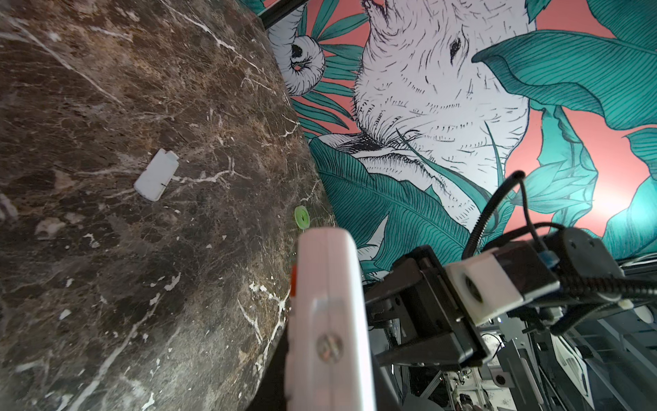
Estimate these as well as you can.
Report the depth value at the spot at (305, 181).
Answer:
626 mm from the camera.
The spot at (97, 321) is how far from the camera?
Answer:
About 177 mm.
Tell me the distance from the camera to the spot at (217, 68).
Answer:
It's about 408 mm away.
